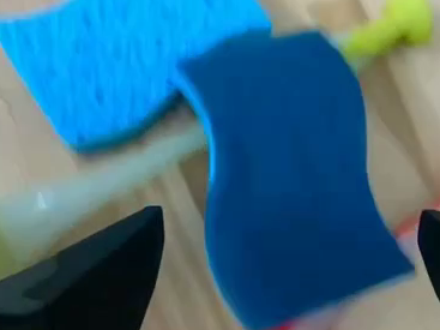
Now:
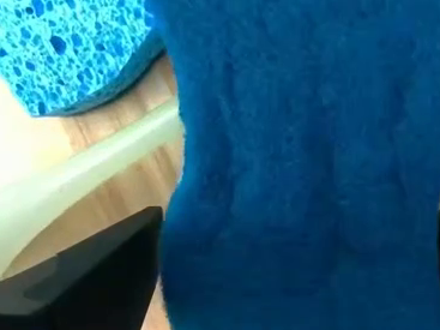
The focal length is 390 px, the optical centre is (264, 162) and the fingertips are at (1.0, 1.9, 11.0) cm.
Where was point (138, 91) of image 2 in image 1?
[144, 137]
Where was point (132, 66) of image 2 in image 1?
[152, 115]
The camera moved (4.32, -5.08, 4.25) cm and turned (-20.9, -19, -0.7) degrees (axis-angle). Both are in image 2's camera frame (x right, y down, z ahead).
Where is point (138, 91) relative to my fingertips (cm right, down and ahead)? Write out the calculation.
Same point in image 1: (144, 137)
Lens distortion: small
With the camera's turn undone = (144, 137) rotated by (20.9, 19, 0.7) degrees = (275, -13)
Disparity in x = 275 − 138 = 137 px
Pixels from centre = 275 − 264 = 11 px
Depth = (focal length × move right − pixels from centre × move ahead) ÷ disparity = (390 × 4.32 − 11 × 4.25) ÷ 137 = (1684.8 − 46.75) ÷ 137 = 1638.05 ÷ 137 = 12.0 cm
Right of the camera = (x − centre x) × depth ÷ focal length = (138 − 264) × 12.0 ÷ 390 = -3.9 cm
Down from the camera = (y − centre y) × depth ÷ focal length = (91 − 162) × 12.0 ÷ 390 = -2.2 cm
Offset = (right, down, depth) − fingertips = (-3.9, -2.2, 12.0) − (1.0, 1.9, 11.0) = (-4.9, -4.1, 1.0) cm
If I closed now, would that point be between the fingertips? no
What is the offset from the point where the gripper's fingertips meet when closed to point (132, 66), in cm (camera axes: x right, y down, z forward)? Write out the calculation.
Same point in image 1: (152, 115)
Lens distortion: small
With the camera's turn undone = (152, 115) rotated by (20.9, 19, 0.7) degrees = (282, -40)
Disparity in x = 282 − 132 = 150 px
Pixels from centre = 282 − 264 = 18 px
Depth = (focal length × move right − pixels from centre × move ahead) ÷ disparity = (390 × 4.32 − 18 × 4.25) ÷ 150 = (1684.8 − 76.5) ÷ 150 = 1608.3 ÷ 150 = 10.7 cm
Right of the camera = (x − centre x) × depth ÷ focal length = (132 − 264) × 10.7 ÷ 390 = -3.6 cm
Down from the camera = (y − centre y) × depth ÷ focal length = (66 − 162) × 10.7 ÷ 390 = -2.6 cm
Offset = (right, down, depth) − fingertips = (-3.6, -2.6, 10.7) − (1.0, 1.9, 11.0) = (-4.6, -4.5, -0.3) cm
If I closed now, would that point be between the fingertips? no
